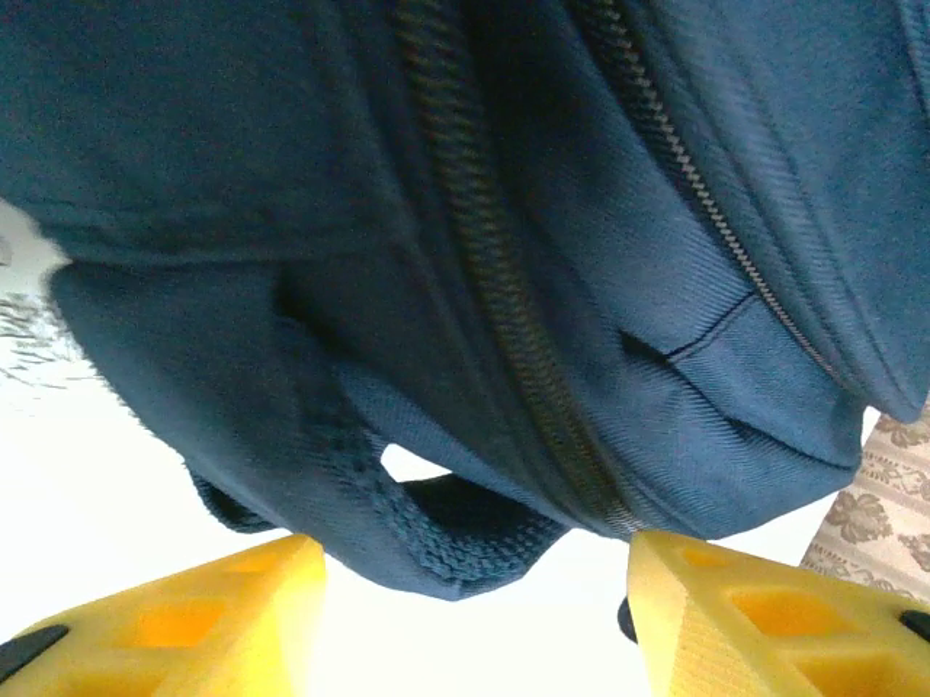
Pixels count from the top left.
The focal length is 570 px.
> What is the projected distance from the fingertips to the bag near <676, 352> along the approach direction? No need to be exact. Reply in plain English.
Depth-wise, along the approach, the bag near <676, 352> lies in front of the fingers by 2 cm.
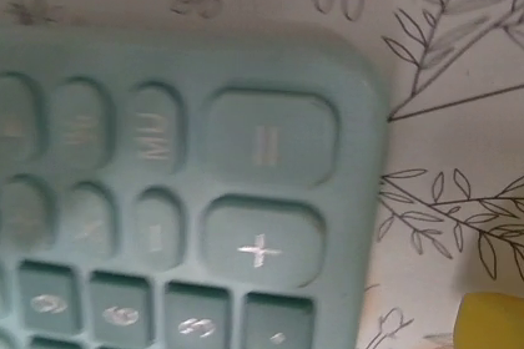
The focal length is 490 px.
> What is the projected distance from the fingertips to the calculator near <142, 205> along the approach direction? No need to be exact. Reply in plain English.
Depth-wise, along the approach, the calculator near <142, 205> lies in front of the fingers by 1 cm.
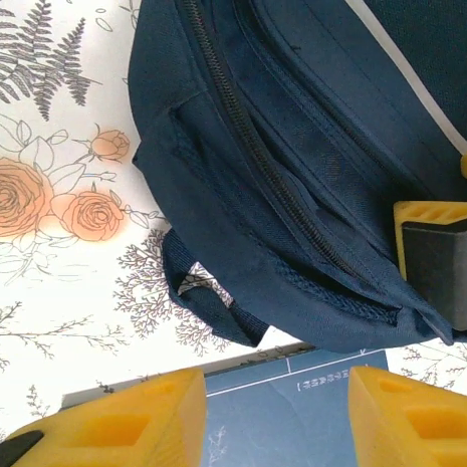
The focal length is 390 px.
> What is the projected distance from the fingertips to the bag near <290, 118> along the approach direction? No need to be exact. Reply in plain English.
Depth-wise, along the approach, the bag near <290, 118> lies in front of the fingers by 12 cm.
